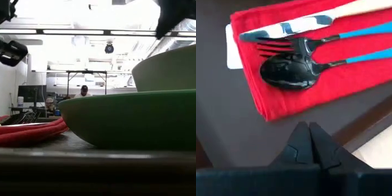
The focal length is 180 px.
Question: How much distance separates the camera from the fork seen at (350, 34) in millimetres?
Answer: about 209 mm

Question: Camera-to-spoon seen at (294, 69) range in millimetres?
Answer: about 197 mm

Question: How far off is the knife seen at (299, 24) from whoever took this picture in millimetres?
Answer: about 208 mm

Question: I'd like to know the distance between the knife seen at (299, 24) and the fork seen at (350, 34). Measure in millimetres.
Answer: about 59 mm

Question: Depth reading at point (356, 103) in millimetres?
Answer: about 205 mm

